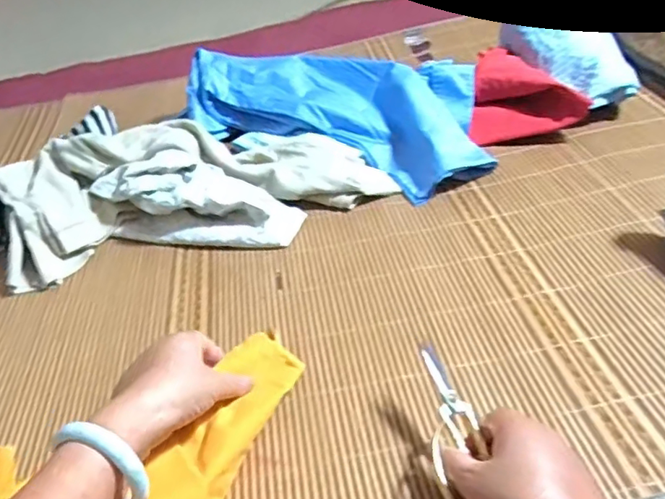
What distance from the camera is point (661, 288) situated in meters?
0.570

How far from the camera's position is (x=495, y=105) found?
857 millimetres

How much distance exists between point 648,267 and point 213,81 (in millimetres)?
651

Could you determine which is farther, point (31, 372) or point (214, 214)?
point (214, 214)

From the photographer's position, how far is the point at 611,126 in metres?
0.824

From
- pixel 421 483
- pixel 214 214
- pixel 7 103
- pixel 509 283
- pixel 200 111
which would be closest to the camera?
pixel 421 483

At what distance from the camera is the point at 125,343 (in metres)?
0.582

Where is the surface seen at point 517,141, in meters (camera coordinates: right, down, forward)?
(0.266, -0.156, 0.827)

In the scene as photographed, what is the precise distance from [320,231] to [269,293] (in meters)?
0.122

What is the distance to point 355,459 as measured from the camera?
0.459 metres

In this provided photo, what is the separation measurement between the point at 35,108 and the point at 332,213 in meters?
0.697

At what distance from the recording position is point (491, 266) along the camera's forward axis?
0.629 m

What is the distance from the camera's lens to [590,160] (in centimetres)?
76.0

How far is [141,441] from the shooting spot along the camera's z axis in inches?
14.77

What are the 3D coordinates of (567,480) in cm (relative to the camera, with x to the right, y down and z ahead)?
(14.3, 14.1, 35.3)

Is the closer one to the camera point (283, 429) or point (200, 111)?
point (283, 429)

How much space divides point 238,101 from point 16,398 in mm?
534

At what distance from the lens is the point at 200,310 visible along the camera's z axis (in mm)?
608

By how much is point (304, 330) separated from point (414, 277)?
13.9cm

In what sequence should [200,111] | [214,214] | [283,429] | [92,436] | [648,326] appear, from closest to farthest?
[92,436] < [283,429] < [648,326] < [214,214] < [200,111]

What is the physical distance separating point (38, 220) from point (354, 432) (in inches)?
18.16

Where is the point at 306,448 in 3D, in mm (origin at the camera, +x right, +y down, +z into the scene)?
(-22, 166, 470)
